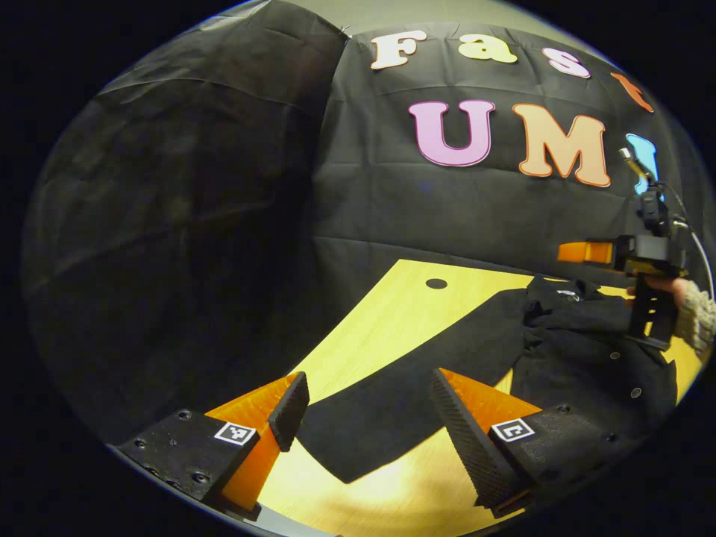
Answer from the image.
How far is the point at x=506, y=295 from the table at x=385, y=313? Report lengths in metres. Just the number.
0.254
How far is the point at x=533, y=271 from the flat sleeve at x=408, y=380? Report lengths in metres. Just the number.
0.653
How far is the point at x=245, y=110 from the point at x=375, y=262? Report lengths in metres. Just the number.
0.748
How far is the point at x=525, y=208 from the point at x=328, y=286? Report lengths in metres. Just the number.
0.827
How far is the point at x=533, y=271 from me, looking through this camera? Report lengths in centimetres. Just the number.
62.4
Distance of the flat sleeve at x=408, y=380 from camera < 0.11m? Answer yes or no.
No.
